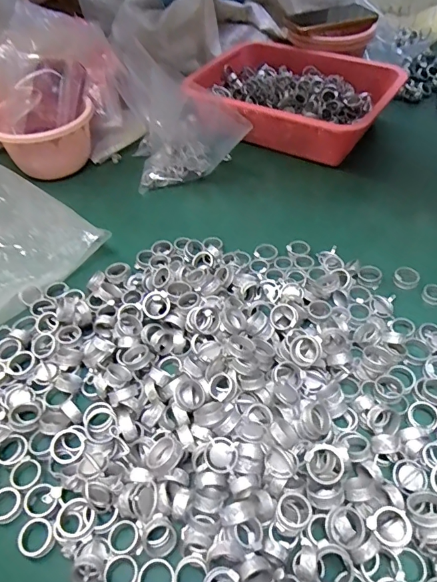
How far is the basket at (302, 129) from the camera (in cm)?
73.0
